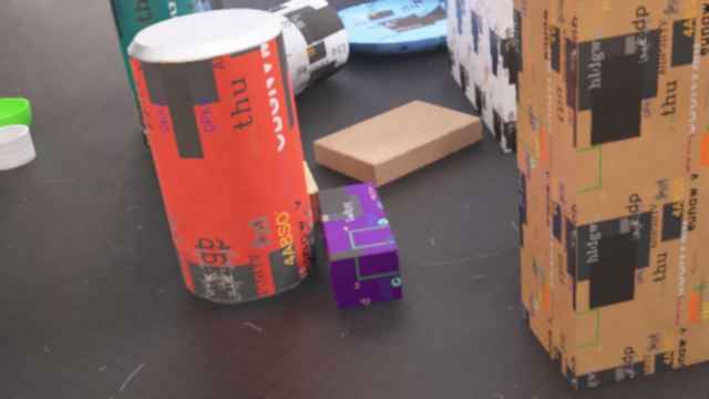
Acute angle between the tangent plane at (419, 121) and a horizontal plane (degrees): 0
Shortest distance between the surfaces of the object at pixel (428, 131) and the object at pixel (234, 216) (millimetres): 69
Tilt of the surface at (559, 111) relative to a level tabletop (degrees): 90
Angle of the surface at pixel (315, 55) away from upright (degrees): 0
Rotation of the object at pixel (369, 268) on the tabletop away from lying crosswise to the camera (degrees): 83
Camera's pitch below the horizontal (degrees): 26
